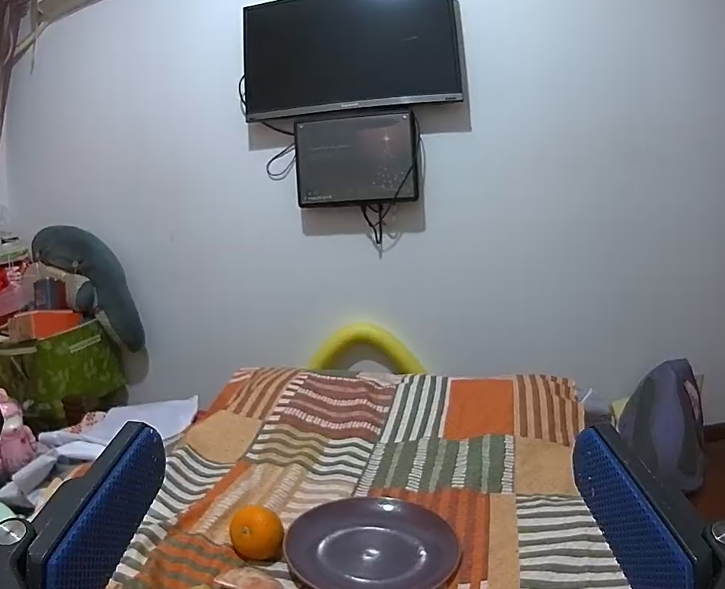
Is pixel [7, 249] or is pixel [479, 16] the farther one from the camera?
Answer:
pixel [7, 249]
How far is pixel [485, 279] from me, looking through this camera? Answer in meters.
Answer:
1.55m
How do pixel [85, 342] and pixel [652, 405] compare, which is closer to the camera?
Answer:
pixel [652, 405]
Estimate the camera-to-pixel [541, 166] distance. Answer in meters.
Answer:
1.45m
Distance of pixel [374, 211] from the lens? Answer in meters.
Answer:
1.57m
